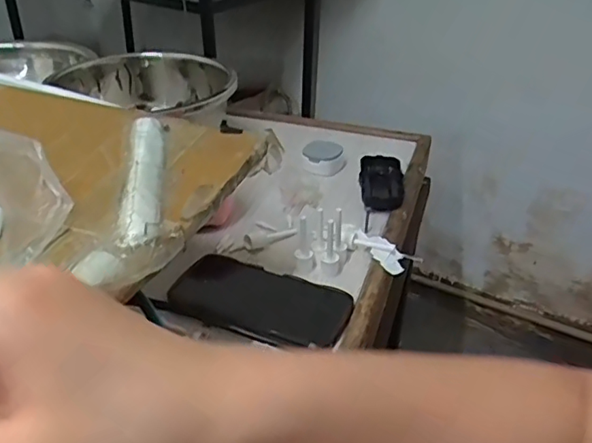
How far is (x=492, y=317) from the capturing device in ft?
5.120

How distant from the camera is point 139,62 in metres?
0.785

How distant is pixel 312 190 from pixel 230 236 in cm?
14.1

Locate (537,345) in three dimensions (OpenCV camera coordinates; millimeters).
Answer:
(664, 341, 1505)

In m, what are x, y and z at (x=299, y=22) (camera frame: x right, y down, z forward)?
(0.008, -0.533, 1.464)

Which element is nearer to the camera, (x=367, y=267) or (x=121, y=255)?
(x=121, y=255)

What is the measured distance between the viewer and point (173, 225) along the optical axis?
1.226 ft

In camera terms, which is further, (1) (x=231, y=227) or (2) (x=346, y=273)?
(1) (x=231, y=227)

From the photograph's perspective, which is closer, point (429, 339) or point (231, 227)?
point (231, 227)

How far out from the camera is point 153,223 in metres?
0.362

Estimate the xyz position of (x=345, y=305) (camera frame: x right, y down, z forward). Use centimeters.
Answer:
(4.8, 8.1, 53.1)

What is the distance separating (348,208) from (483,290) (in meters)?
1.012

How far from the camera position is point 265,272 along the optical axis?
0.559 m

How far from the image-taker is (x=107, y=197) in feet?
1.320

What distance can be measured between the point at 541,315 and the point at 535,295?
2.17 inches

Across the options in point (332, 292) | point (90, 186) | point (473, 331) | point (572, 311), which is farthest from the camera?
point (473, 331)

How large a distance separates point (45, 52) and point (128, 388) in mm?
913

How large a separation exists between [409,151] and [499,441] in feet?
2.083

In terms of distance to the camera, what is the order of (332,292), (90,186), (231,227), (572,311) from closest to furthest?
(90,186) → (332,292) → (231,227) → (572,311)

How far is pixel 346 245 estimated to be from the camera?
0.595m

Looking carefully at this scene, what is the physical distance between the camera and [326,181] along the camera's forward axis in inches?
29.10

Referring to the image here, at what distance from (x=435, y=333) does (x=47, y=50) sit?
133.8cm

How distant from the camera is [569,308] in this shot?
1398 millimetres
